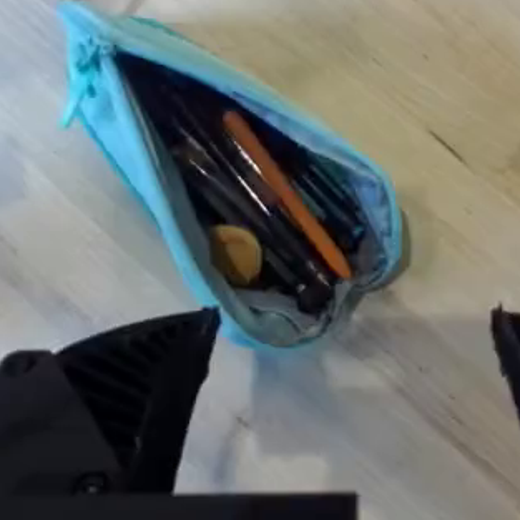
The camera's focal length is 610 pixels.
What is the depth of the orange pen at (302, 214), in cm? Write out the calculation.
True size ~ 11.4 cm
Opposite edges: (226, 112), (349, 277)
Size in the image = sqrt((349 - 226)**2 + (277 - 112)**2) = 206 px
Depth = focal length * true size / size in the image = 610 * 11.4 / 206 = 33.8 cm
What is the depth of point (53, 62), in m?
0.392
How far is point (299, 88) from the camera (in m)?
0.385
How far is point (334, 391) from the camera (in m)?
0.370
